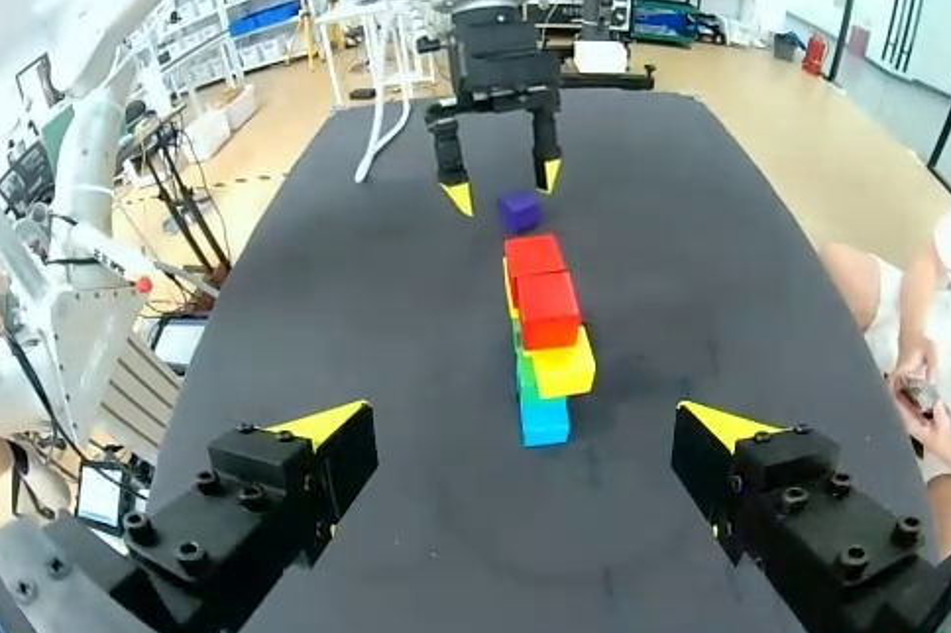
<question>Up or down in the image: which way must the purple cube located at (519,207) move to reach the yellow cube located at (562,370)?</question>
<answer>Down</answer>
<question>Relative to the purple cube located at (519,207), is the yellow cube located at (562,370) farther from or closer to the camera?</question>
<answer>Closer</answer>
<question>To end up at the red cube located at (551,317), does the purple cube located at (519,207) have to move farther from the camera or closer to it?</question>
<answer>Closer</answer>
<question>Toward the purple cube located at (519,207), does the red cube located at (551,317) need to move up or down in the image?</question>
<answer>Up</answer>
